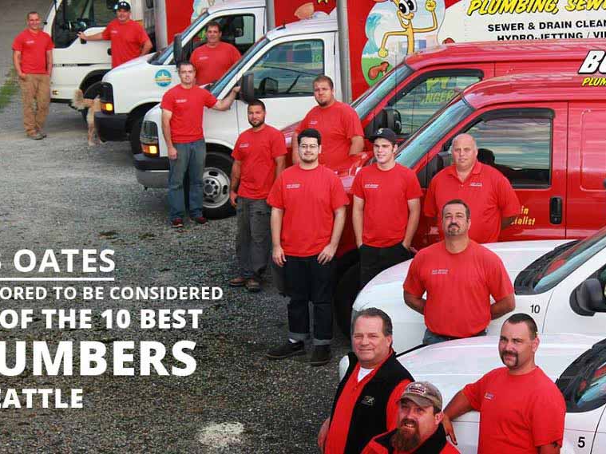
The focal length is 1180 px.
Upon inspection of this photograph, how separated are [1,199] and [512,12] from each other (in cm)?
654

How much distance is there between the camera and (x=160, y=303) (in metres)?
10.2

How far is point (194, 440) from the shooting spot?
287 inches

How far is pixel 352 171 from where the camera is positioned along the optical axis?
9.85 meters

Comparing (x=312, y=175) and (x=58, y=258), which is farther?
(x=58, y=258)

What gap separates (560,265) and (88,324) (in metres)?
4.30

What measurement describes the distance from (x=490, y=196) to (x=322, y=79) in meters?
2.91

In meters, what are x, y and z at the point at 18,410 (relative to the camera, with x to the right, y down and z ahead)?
(-1.89, 1.22, 7.87)

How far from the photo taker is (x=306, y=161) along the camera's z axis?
8.59 metres

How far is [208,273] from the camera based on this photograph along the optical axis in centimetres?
1108

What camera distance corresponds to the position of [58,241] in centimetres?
1231

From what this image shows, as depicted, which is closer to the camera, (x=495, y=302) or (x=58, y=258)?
(x=495, y=302)

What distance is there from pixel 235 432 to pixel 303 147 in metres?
2.24

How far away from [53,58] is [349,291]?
1117 cm

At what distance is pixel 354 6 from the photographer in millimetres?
12072

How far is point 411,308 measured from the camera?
7.16 m

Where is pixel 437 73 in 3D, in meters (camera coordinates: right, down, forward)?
(1.19, -1.36, 10.40)

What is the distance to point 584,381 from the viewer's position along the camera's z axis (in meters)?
5.33

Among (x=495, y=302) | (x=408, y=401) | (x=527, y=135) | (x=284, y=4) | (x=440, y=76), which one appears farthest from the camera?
(x=284, y=4)

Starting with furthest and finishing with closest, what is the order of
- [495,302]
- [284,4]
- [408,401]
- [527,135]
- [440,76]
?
[284,4]
[440,76]
[527,135]
[495,302]
[408,401]

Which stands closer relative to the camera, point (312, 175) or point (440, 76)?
point (312, 175)

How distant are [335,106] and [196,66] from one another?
4257mm

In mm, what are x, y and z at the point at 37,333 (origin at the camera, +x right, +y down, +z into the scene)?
(-2127, 852, 9473)
